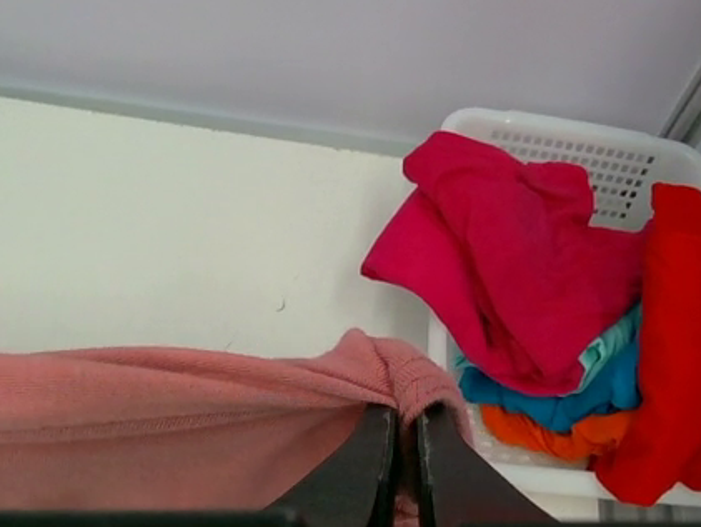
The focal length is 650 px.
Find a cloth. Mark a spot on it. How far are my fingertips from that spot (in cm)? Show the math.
Where the fingertips would meet: at (406, 402), depth ≈ 14.9 cm
Cloth: at (492, 239), depth ≈ 48.5 cm
Forward = object depth − fingertip depth = 48.5 − 14.9 = 33.6 cm
Right of the fingertips ≈ 5.7 cm
Down from the fingertips ≈ -8.0 cm
Distance = √(forward² + right² + down²) = √(33.6² + 5.7² + (-8.0)²) = 35.0 cm
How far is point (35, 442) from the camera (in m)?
0.15
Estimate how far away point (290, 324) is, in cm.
58.6
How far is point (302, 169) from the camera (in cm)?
67.4
